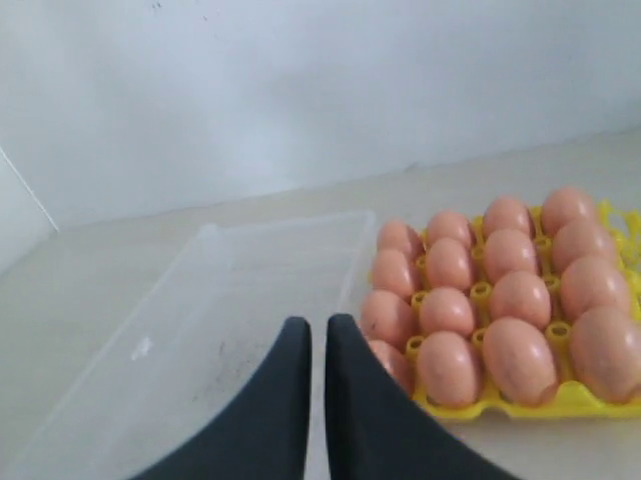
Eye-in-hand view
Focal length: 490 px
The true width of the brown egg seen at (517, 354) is 3.8 centimetres.
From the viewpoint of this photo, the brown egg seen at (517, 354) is 29.4 centimetres away.
